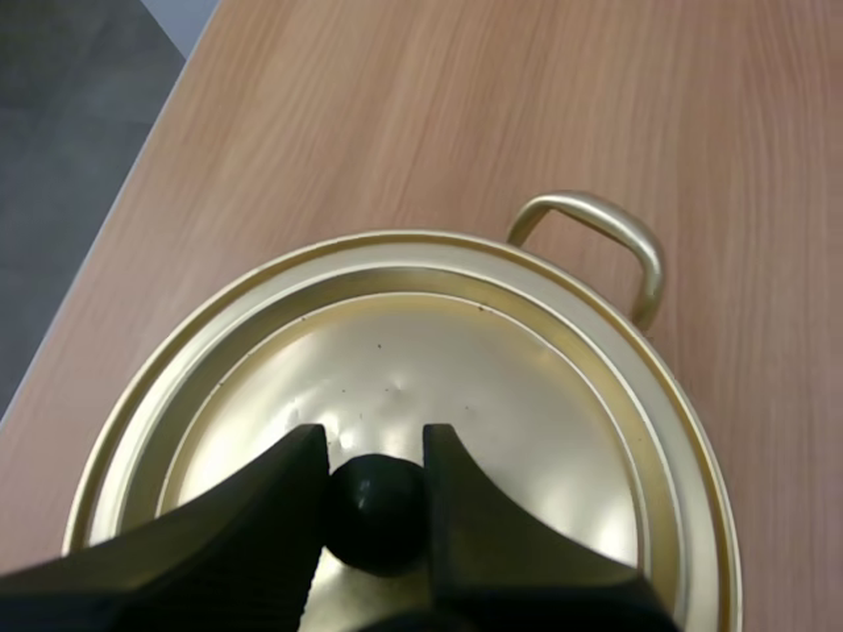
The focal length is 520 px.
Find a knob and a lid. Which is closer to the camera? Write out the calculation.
Knob: pixel (376, 511), depth ≈ 11.4 cm
Lid: pixel (435, 382), depth ≈ 15.8 cm
Compare the depths: 11.4 < 15.8
Closer to the camera: knob
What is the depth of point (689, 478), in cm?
12.6
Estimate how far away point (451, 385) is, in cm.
15.7
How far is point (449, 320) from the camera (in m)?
0.163
